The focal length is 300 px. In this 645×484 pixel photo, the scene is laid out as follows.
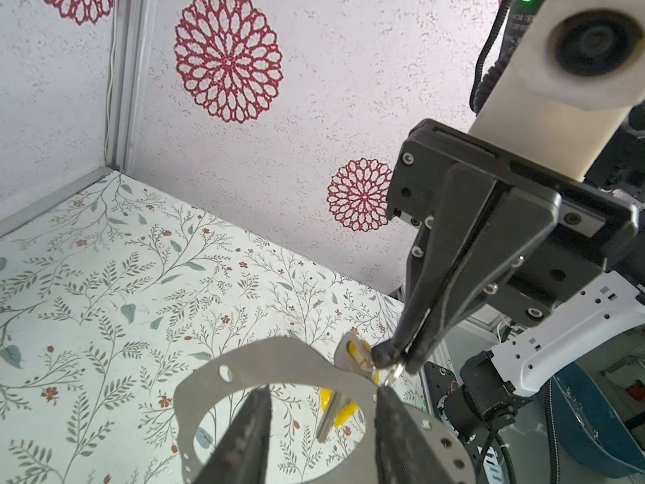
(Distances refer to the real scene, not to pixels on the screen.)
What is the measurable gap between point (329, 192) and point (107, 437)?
0.529 metres

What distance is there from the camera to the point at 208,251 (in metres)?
0.577

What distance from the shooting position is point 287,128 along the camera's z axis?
62.3cm

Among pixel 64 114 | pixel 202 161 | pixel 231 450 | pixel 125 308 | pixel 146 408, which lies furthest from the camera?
pixel 202 161

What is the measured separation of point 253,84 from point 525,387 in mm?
658

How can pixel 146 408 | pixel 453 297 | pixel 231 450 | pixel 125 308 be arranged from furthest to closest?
pixel 125 308 → pixel 146 408 → pixel 453 297 → pixel 231 450

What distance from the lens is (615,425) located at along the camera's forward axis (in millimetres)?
694

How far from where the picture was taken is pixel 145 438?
0.339 m

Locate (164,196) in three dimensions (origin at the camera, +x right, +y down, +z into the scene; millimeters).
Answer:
(-334, -91, 632)

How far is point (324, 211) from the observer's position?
71.5 centimetres

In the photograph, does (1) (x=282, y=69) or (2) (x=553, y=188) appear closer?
(2) (x=553, y=188)

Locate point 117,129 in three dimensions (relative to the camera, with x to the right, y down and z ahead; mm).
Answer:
(-427, -222, 621)

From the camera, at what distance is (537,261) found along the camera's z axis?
0.486 ft

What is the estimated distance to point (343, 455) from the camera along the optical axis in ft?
1.385

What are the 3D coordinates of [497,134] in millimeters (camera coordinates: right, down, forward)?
(78, -45, 133)

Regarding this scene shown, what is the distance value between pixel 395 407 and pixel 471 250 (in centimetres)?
6.7

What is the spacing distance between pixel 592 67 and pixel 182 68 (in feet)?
2.172

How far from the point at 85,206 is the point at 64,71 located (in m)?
0.204

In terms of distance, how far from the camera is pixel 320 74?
565 millimetres

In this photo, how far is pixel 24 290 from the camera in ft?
1.271

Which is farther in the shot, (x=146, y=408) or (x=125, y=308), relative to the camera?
(x=125, y=308)

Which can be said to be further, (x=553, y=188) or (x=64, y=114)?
(x=64, y=114)

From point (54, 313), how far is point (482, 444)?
26.45 inches
